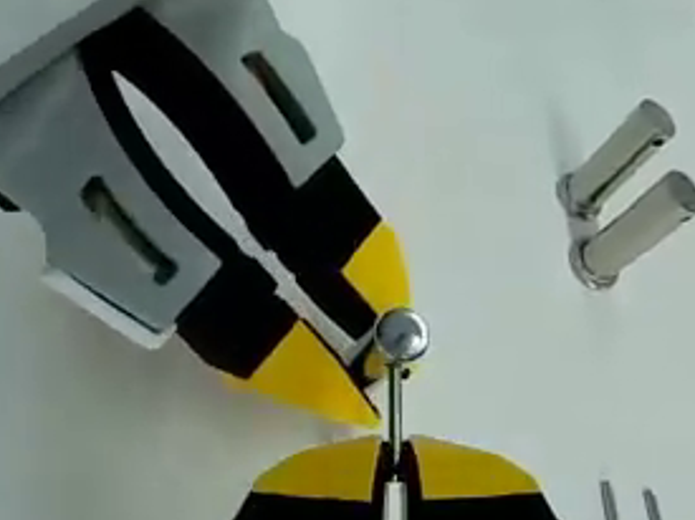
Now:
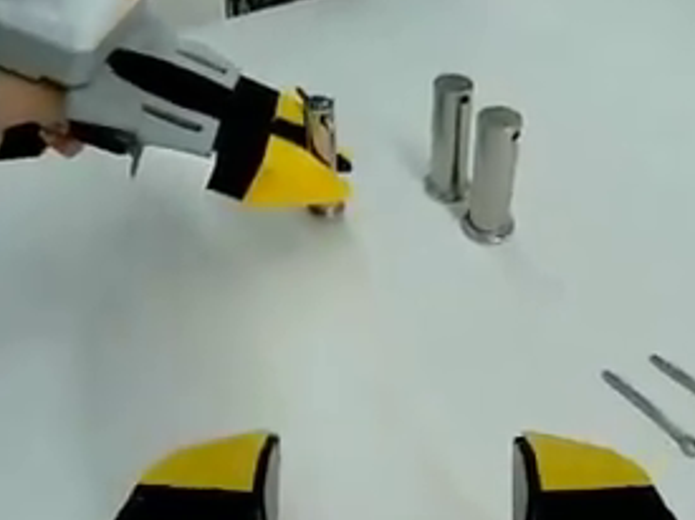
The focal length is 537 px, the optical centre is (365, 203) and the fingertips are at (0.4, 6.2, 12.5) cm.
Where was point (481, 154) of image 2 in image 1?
[640, 204]
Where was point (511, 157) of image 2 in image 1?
[665, 230]
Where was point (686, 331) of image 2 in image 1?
[681, 478]
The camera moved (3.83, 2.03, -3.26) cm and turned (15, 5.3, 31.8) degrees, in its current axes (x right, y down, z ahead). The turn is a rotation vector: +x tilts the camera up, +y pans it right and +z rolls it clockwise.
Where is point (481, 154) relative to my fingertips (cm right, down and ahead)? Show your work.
In image 1: (640, 204)
Lens distortion: too large to triangulate
Estimated depth ~ 23.3 cm
Right of the camera = (x - centre x) * depth / focal length = (481 - 365) * 23.3 / 537 = 5.0 cm
Down from the camera = (y - centre y) * depth / focal length = (154 - 203) * 23.3 / 537 = -2.1 cm
From the fingertips = (right, down, depth) - fingertips = (5.0, -2.1, 23.3) - (0.4, 6.2, 12.5) = (4.6, -8.3, 10.8) cm
Between the fingers? no
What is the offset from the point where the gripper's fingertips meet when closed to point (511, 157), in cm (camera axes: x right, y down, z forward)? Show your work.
In image 1: (665, 230)
Lens distortion: too large to triangulate
Estimated depth ~ 22.8 cm
Right of the camera ~ 6.4 cm
Down from the camera ~ -2.0 cm
From the fingertips = (right, down, depth) - fingertips = (6.4, -2.0, 22.8) - (0.4, 6.2, 12.5) = (6.0, -8.2, 10.3) cm
Between the fingers? no
